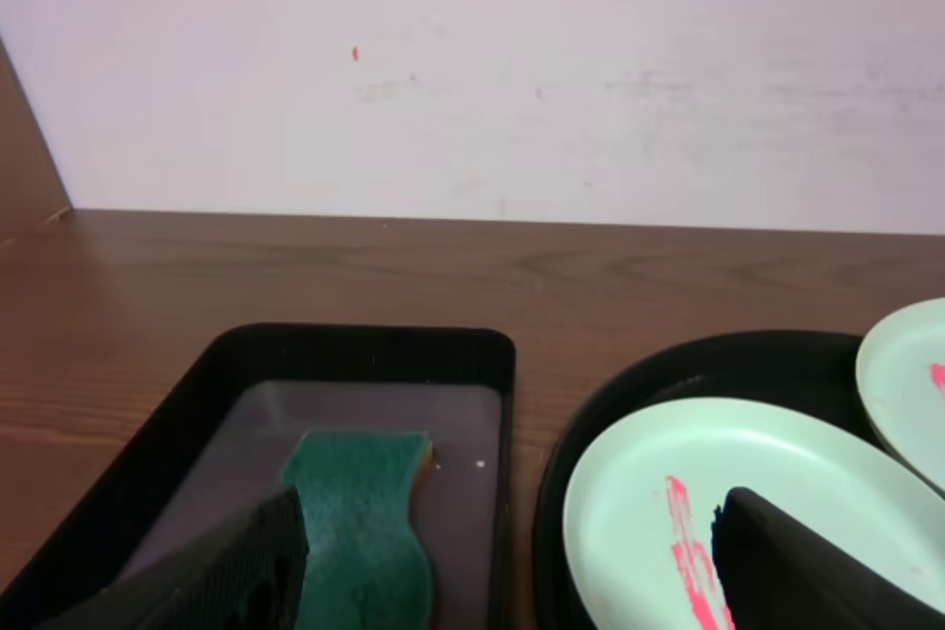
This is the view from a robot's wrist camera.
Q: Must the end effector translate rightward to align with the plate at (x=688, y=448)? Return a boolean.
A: True
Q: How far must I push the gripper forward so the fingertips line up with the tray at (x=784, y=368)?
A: Approximately 26.4 centimetres
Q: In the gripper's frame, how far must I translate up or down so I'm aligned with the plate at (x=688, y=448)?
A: 13.5 centimetres down
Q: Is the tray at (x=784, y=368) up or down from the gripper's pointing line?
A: Down
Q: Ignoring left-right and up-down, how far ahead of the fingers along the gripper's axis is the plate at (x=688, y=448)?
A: Approximately 18.3 centimetres
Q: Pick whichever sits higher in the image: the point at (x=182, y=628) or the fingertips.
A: The fingertips
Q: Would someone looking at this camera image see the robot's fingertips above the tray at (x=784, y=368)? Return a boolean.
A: False
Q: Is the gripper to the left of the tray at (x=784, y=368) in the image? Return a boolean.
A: True
